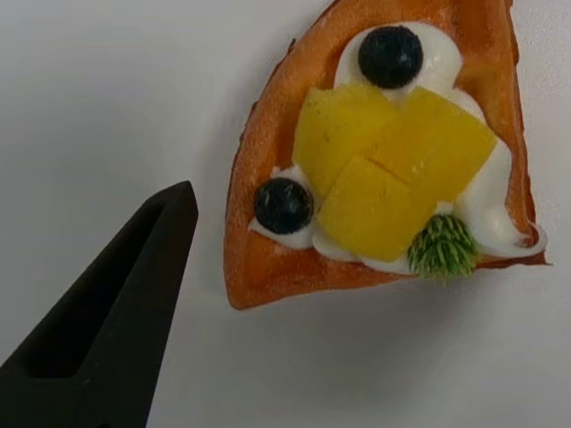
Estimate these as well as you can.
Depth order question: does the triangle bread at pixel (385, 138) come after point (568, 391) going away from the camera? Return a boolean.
false
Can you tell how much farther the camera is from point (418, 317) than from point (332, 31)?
4.4 cm.
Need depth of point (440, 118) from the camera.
Roughly 10.9 cm.
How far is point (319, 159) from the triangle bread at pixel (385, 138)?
It comes to 1.5 cm.
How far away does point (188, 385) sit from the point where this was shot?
I'd say 18.5 cm.
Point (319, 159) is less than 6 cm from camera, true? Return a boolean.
false
